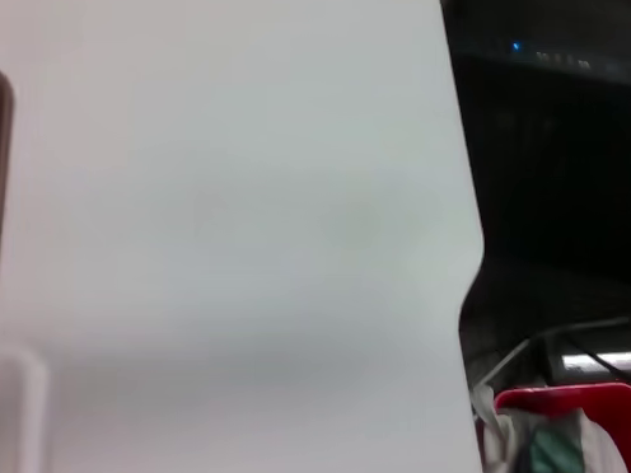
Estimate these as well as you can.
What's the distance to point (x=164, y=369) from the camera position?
~419 millimetres
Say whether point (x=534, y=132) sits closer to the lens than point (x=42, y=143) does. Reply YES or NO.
NO
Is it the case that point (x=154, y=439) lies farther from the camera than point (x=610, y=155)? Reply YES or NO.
NO
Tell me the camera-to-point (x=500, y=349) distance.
~1158 millimetres
